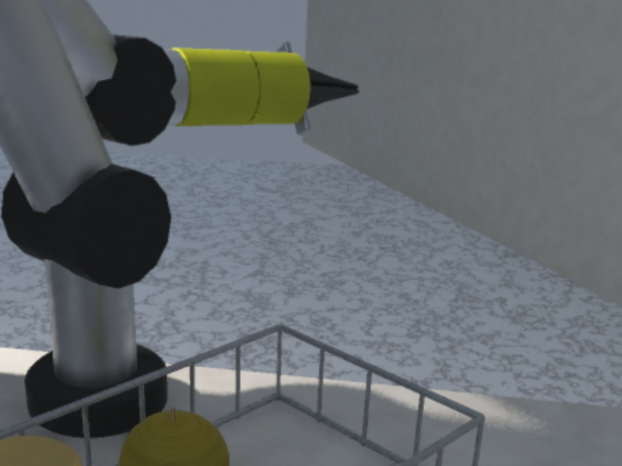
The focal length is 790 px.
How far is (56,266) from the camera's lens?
60.9 cm

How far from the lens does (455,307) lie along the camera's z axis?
2878 mm

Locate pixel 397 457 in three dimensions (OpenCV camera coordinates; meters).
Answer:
(0.068, 0.177, 0.615)

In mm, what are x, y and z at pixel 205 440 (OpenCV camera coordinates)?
(-71, 140, 519)

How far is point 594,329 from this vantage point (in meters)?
2.750

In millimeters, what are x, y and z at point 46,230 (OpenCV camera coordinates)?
(-200, -2, 585)

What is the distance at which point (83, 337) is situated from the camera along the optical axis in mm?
623

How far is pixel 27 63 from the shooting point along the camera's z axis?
522 millimetres

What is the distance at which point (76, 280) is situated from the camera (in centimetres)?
60.7

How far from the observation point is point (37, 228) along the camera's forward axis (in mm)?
592

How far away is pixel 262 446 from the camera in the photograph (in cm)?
63.0

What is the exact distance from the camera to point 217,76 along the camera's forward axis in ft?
2.464
